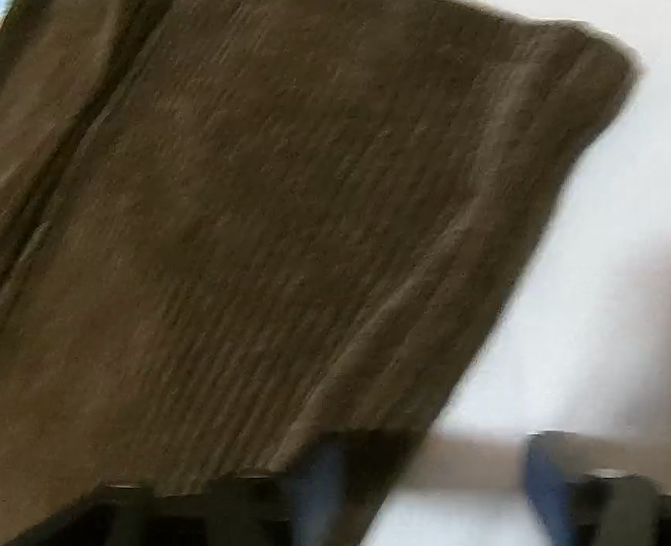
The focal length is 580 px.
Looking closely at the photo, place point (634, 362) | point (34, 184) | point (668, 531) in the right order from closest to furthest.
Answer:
1. point (668, 531)
2. point (634, 362)
3. point (34, 184)

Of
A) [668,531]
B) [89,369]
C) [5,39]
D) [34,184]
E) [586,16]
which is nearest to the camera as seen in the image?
[668,531]

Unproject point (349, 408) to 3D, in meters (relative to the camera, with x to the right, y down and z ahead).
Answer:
(0.004, 0.042, 0.179)

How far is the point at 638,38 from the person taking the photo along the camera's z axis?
17.4 cm

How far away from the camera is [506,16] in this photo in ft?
0.64

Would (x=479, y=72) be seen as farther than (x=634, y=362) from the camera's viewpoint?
Yes

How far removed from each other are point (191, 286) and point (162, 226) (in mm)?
32

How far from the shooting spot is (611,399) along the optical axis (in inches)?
5.92

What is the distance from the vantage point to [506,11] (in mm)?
203

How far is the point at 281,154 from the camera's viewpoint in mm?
215

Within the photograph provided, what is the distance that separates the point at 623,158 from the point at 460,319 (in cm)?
7.4

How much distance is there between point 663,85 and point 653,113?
0.040 feet

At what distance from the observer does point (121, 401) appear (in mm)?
212

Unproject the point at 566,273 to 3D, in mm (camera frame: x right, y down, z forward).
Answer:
(70, 0, 166)

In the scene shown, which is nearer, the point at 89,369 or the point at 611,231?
the point at 611,231

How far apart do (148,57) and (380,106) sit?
5.55 inches

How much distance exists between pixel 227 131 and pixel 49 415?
0.14 meters

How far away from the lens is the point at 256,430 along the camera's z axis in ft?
0.62

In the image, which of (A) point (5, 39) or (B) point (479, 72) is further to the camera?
(A) point (5, 39)

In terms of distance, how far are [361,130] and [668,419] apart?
140 millimetres

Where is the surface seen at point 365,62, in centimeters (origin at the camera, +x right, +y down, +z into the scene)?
(1.0, -8.0, 21.2)

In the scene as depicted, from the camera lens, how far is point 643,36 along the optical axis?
0.17 m

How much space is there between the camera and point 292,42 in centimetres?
23.2
